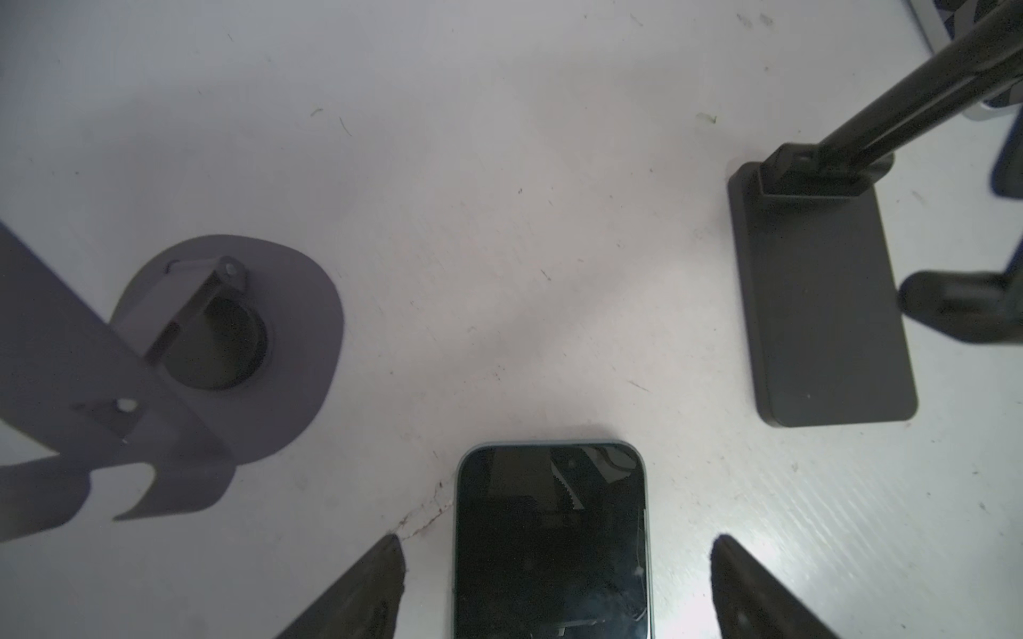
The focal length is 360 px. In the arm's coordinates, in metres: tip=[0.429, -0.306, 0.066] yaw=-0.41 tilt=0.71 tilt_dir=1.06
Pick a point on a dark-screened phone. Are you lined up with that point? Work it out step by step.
Dark-screened phone: pixel (551, 541)
Where the gripper would land if lowered vertically: (530, 510)
Gap right in the picture ≈ 0.008 m
Gap up in the picture ≈ -0.011 m
Picture right, in the arm's axes = (cos(yaw), sin(yaw)) = (cos(-0.41), sin(-0.41)) = (0.917, -0.399)
Picture up, in the arm's axes = (-sin(yaw), cos(yaw)) = (0.399, 0.917)
Move = gap right · picture right + gap up · picture up = 0.008 · (0.917, -0.399) + (-0.011) · (0.399, 0.917) = (0.003, -0.013) m
Target = tip + move = (0.429, -0.306) + (0.003, -0.013) = (0.432, -0.319) m
Length of the move = √(0.003² + (-0.013)²) = 0.013 m
Lined up (within 0.02 m)? 0.013 < 0.02, so yes
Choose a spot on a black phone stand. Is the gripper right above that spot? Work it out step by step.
Black phone stand: pixel (818, 298)
Where the gripper would land if lowered vertically: (530, 510)
Gap right in the picture ≈ 0.131 m
Gap up in the picture ≈ 0.083 m
Picture right, in the arm's axes = (cos(yaw), sin(yaw)) = (cos(-0.41), sin(-0.41)) = (0.917, -0.399)
Picture up, in the arm's axes = (-sin(yaw), cos(yaw)) = (0.399, 0.917)
Move = gap right · picture right + gap up · picture up = 0.131 · (0.917, -0.399) + 0.083 · (0.399, 0.917) = (0.153, 0.024) m
Target = tip + move = (0.429, -0.306) + (0.153, 0.024) = (0.582, -0.282) m
Length of the move = √(0.153² + 0.024²) = 0.155 m
Lined up (within 0.02 m)? 0.155 ≥ 0.02, so no
